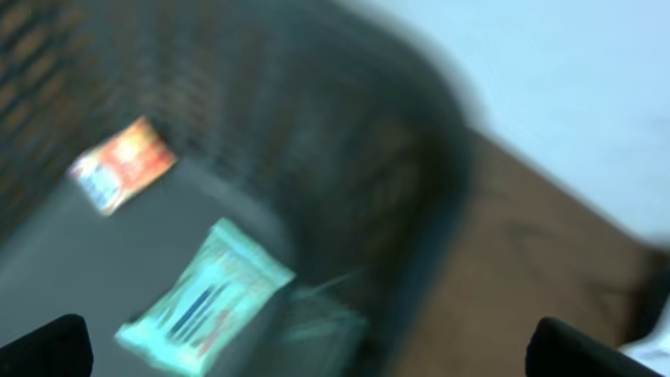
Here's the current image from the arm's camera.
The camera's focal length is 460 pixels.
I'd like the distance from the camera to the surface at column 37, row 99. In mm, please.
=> 349
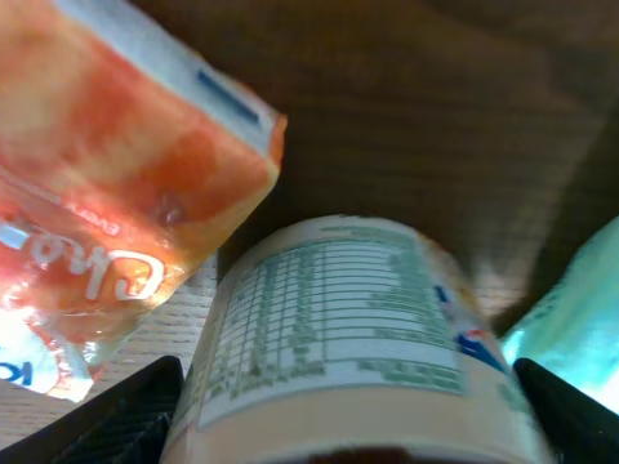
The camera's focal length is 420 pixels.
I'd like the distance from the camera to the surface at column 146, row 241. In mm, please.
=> 71
